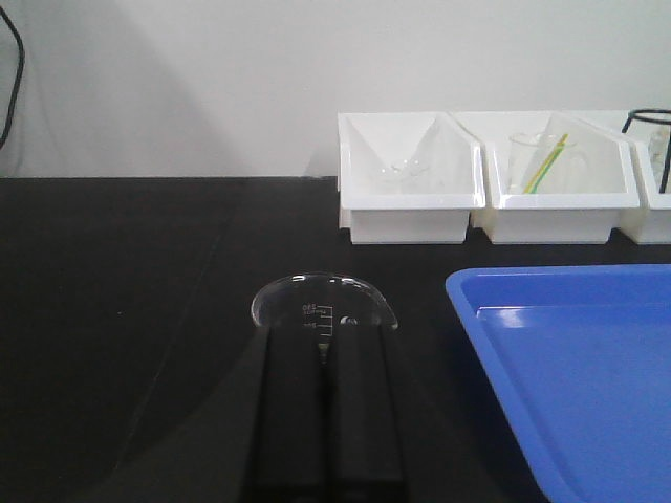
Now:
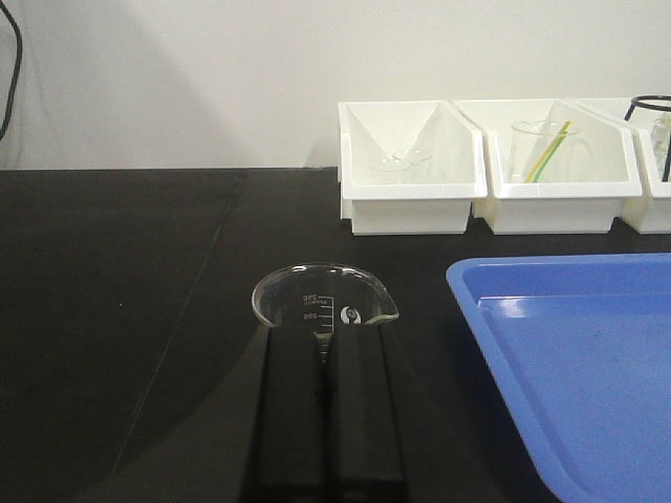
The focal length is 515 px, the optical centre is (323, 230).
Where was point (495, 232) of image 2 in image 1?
[494, 242]
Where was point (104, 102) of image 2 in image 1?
[105, 111]
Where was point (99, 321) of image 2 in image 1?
[97, 328]
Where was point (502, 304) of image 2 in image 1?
[501, 314]
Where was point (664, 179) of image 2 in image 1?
[661, 191]
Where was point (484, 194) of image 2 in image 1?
[483, 204]
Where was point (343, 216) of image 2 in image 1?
[342, 225]
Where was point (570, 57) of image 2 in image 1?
[568, 70]
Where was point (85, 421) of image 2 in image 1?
[82, 429]
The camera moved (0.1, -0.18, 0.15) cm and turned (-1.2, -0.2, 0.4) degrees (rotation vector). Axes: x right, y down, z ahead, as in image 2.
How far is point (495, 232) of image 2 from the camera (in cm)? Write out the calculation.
In image 1: (494, 242)
Lens distortion: small
Without the rotation = (494, 242) rotated by (1.2, 0.2, -0.4) degrees = (496, 230)
Disparity in y = 230 - 232 = -2 px, too small to triangulate
Estimated depth ~ 57.4 cm
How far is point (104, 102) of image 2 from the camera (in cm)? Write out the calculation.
In image 1: (105, 111)
Lens distortion: small
Without the rotation = (105, 111) rotated by (1.2, 0.2, -0.4) degrees = (105, 101)
Disparity in x = 105 - 104 = 1 px, too small to triangulate
Estimated depth ~ 78.1 cm
